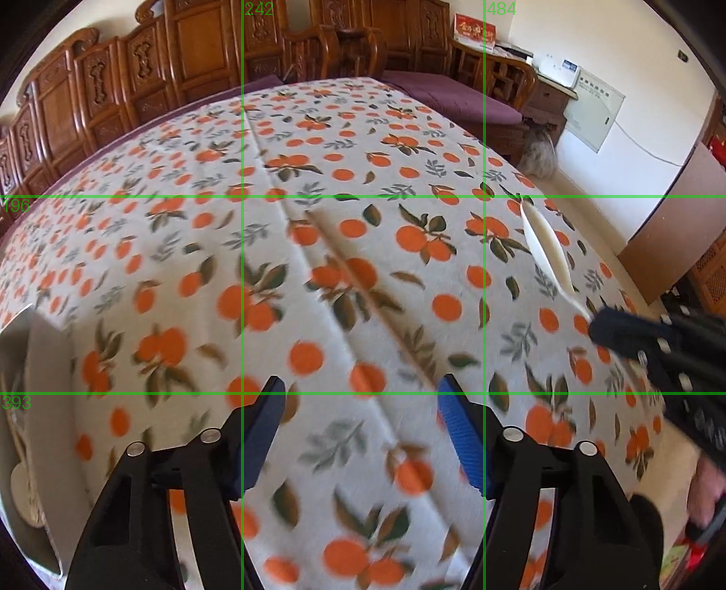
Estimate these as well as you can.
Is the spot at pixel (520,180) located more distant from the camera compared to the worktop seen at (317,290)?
yes
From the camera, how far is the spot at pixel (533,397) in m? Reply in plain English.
About 0.151 metres.
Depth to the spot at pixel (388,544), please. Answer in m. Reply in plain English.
Looks like 0.107 metres.
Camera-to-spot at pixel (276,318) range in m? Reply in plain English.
Close to 0.168 metres.
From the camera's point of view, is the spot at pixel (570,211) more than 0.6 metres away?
yes
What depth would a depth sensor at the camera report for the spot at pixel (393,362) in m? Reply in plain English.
The spot at pixel (393,362) sits about 0.159 metres away.
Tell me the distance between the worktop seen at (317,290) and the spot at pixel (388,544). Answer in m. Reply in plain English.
Straight line: 0.159 metres.
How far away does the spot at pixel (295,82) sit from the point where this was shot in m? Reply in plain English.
0.711 metres, roughly.
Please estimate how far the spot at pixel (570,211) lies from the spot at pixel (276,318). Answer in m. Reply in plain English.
roughly 1.632 metres
